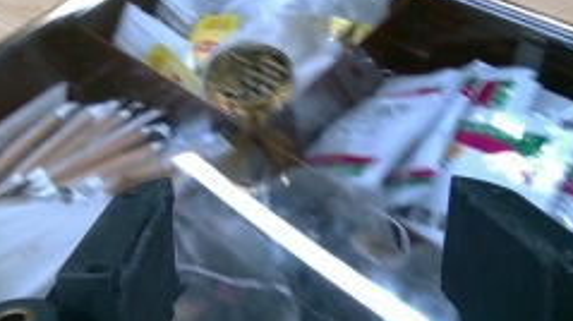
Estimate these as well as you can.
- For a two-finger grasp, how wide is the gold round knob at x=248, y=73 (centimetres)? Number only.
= 3.1
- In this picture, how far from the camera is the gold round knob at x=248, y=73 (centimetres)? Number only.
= 18.8
